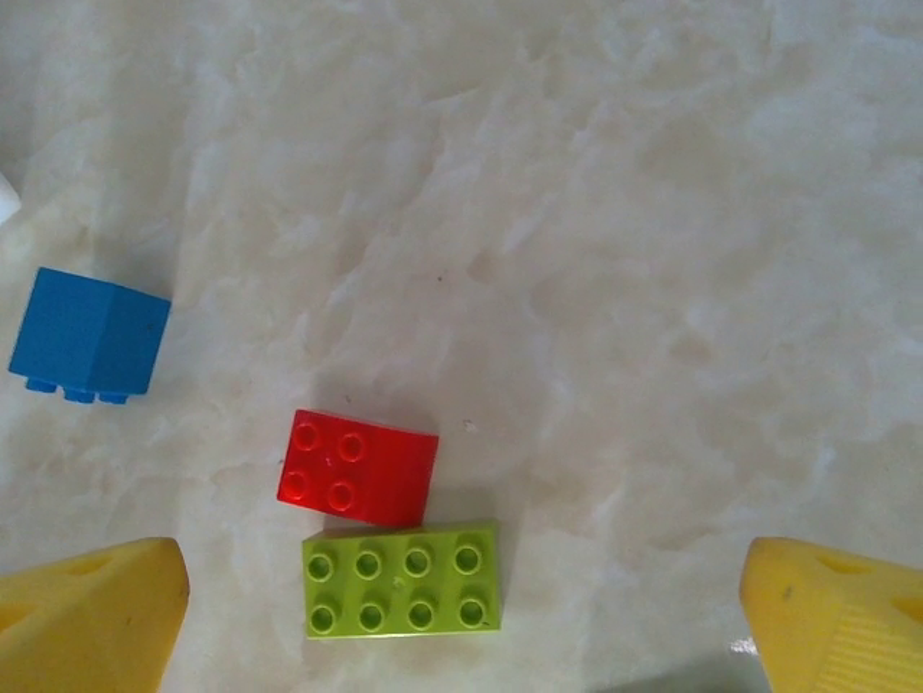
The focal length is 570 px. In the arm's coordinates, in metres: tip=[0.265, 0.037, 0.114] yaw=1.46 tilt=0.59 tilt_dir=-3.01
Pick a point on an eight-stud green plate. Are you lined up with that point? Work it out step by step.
Eight-stud green plate: at (401, 582)
Where the gripper would land: (512, 490)
Error right in the image ≈ -0.034 m
Error up in the image ≈ -0.027 m
Image right, in the arm's axes = (cos(yaw), sin(yaw)) = (cos(1.46), sin(1.46)) = (0.111, 0.994)
Image up, in the arm's axes = (-sin(yaw), cos(yaw)) = (-0.994, 0.111)
Move = error right * image right + error up * image up = -0.034 * (0.111, 0.994) + (-0.027) * (-0.994, 0.111) = (0.023, -0.037) m
Target = tip + move = (0.265, 0.037) + (0.023, -0.037) = (0.288, 0.000) m
Distance to move = sqrt(0.023^2 + (-0.037)^2) = 0.044 m
Lined up (within 0.02 m)? 0.044 >= 0.02, so no
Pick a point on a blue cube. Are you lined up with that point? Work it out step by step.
Blue cube: at (88, 335)
Where the gripper would land: (512, 490)
Error right in the image ≈ -0.141 m
Error up in the image ≈ 0.054 m
Image right, in the arm's axes = (cos(yaw), sin(yaw)) = (cos(1.46), sin(1.46)) = (0.111, 0.994)
Image up, in the arm's axes = (-sin(yaw), cos(yaw)) = (-0.994, 0.111)
Move = error right * image right + error up * image up = -0.141 * (0.111, 0.994) + 0.054 * (-0.994, 0.111) = (-0.069, -0.134) m
Target = tip + move = (0.265, 0.037) + (-0.069, -0.134) = (0.196, -0.097) m
Distance to move = sqrt((-0.069)^2 + (-0.134)^2) = 0.151 m
Lined up (within 0.02 m)? 0.151 >= 0.02, so no
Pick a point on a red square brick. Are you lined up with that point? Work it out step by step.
Red square brick: at (356, 469)
Where the gripper would land: (512, 490)
Error right in the image ≈ -0.049 m
Error up in the image ≈ 0.009 m
Image right, in the arm's axes = (cos(yaw), sin(yaw)) = (cos(1.46), sin(1.46)) = (0.111, 0.994)
Image up, in the arm's axes = (-sin(yaw), cos(yaw)) = (-0.994, 0.111)
Move = error right * image right + error up * image up = -0.049 * (0.111, 0.994) + 0.009 * (-0.994, 0.111) = (-0.014, -0.048) m
Target = tip + move = (0.265, 0.037) + (-0.014, -0.048) = (0.251, -0.011) m
Distance to move = sqrt((-0.014)^2 + (-0.048)^2) = 0.050 m
Lined up (within 0.02 m)? 0.050 >= 0.02, so no
